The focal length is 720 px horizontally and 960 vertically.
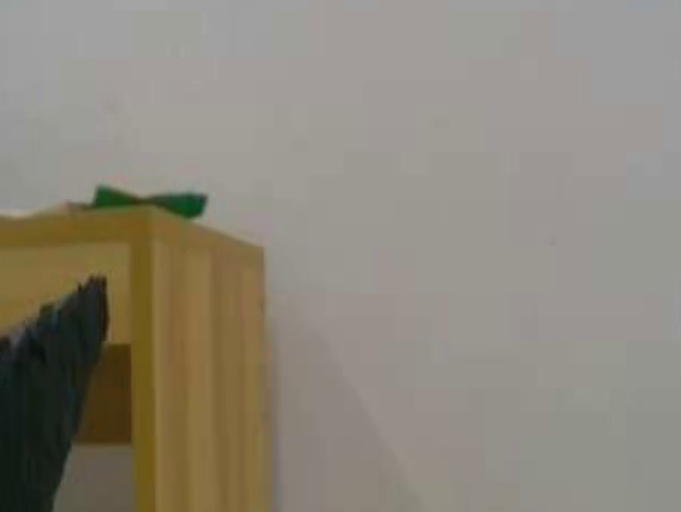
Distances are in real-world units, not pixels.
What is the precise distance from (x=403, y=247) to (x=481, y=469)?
0.940 ft

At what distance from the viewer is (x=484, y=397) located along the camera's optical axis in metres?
1.103

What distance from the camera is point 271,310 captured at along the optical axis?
115.8cm

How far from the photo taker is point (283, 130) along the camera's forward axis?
1152mm

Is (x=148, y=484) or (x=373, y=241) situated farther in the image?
(x=373, y=241)

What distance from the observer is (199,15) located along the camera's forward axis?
1.168 m

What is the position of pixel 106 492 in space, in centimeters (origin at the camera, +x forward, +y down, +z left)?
(122.9, 30.8, 40.3)

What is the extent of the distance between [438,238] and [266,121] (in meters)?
0.307

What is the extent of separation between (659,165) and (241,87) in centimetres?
64.7

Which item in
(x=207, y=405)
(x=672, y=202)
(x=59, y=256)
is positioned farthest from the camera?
(x=672, y=202)

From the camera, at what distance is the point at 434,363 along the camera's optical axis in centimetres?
111.7

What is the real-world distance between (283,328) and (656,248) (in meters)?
0.578

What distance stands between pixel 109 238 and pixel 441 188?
1.893 ft

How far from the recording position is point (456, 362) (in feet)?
3.648

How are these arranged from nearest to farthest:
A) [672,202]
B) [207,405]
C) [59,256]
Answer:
[59,256] → [207,405] → [672,202]

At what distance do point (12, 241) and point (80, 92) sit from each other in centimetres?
55.8

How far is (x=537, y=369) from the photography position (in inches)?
42.97

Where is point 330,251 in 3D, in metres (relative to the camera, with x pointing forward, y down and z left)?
(1.144, -0.003, 0.013)

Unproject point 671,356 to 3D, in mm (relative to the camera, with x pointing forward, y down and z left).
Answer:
(1059, 113, -495)

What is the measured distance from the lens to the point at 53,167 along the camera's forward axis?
1.212 metres

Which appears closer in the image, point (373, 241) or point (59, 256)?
point (59, 256)

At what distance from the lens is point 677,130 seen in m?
1.062

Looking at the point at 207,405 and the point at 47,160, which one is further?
the point at 47,160
